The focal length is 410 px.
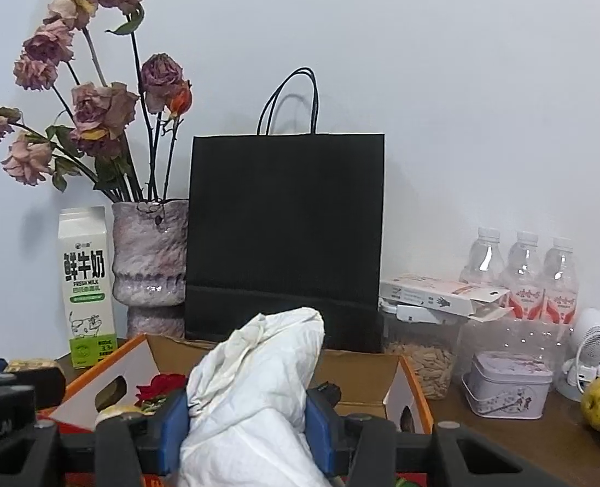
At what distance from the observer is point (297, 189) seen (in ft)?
1.59

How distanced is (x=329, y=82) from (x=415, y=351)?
1.286 feet

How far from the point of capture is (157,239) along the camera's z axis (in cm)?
51.4

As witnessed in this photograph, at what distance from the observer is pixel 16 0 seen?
2.160 ft

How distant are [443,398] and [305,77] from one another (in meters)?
0.49

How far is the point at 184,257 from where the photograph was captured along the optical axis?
0.54 metres

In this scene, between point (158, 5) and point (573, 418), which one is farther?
point (158, 5)

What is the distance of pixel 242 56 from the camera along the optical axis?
23.09 inches

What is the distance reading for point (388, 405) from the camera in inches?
17.33

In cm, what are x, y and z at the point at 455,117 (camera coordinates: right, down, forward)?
(22.6, -18.5, 54.0)

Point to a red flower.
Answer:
[158,389]

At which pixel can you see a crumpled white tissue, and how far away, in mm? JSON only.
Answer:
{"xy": [256, 400], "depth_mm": 116}

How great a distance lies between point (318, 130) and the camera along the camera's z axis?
1.904 ft

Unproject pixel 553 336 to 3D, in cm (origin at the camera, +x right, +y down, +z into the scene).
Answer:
(36.7, 11.6, 48.7)

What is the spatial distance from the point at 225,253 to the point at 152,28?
43.6 cm

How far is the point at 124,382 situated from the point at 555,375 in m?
0.59

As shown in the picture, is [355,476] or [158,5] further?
[158,5]

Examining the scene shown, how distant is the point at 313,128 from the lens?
57.0 centimetres

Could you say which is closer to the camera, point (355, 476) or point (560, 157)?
point (355, 476)
